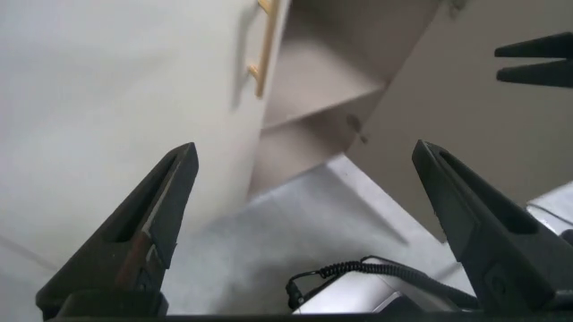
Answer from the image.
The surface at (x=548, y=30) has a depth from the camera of 0.46 m.
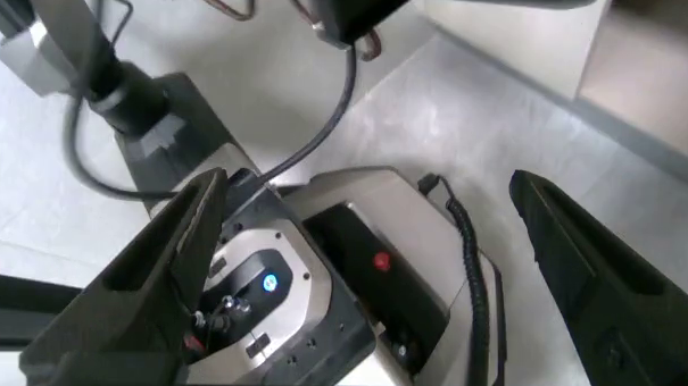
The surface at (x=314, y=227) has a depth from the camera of 0.77 m.
